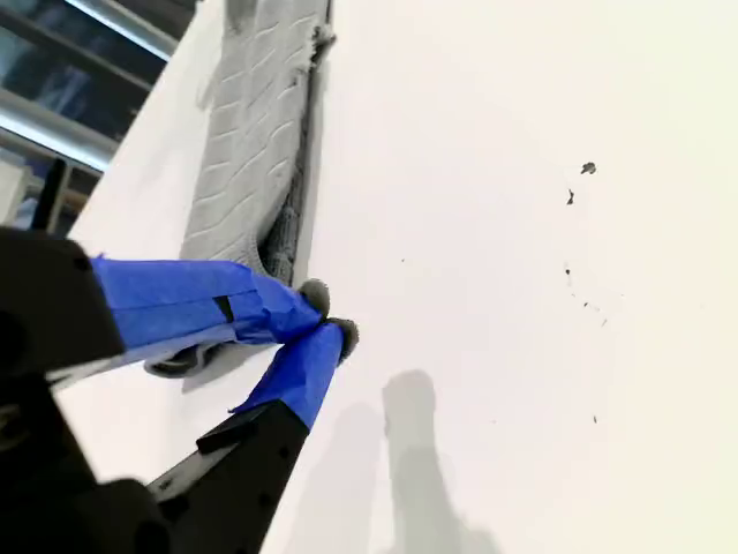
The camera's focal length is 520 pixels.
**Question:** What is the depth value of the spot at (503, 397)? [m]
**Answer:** Its depth is about 0.129 m.

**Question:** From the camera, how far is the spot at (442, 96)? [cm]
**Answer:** The camera is 19.1 cm from the spot at (442, 96).

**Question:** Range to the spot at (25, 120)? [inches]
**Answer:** That's 98.2 in.

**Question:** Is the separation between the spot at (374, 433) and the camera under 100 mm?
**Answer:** no

